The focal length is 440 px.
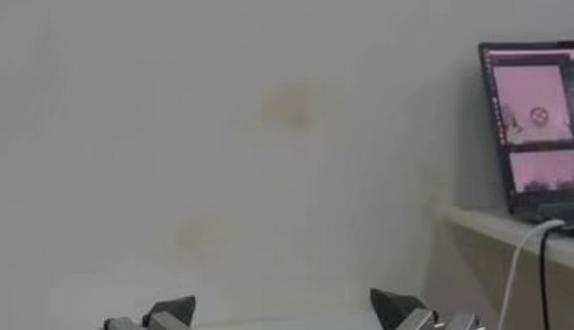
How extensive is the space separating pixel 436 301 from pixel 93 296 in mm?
549

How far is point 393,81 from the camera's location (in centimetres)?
68.7

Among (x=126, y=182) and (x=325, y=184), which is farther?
(x=325, y=184)

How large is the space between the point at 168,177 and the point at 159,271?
139 millimetres

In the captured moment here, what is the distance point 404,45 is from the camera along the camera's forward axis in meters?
0.69

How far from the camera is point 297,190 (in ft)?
2.17

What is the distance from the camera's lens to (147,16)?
0.60 metres

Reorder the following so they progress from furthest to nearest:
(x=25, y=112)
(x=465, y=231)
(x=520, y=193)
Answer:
(x=465, y=231) > (x=520, y=193) > (x=25, y=112)

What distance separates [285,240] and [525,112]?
406mm

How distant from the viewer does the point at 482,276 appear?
2.426 feet

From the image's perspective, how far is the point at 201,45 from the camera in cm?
61.8

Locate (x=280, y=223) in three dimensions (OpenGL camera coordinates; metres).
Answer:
(-0.011, -0.090, -0.659)

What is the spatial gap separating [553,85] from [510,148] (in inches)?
5.21

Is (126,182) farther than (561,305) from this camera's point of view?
No

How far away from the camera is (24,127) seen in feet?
1.88

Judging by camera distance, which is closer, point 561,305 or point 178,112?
point 178,112

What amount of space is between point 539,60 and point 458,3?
151 mm

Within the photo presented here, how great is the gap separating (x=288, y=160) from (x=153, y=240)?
0.758 ft

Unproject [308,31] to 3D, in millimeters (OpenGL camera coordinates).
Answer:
(29, 193, -652)

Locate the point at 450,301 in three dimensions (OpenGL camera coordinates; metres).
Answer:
(0.276, -0.231, -0.732)

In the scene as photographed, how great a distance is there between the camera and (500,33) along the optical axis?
725 mm

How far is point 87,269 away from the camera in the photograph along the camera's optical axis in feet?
1.97

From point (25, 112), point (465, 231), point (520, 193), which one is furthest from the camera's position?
point (465, 231)
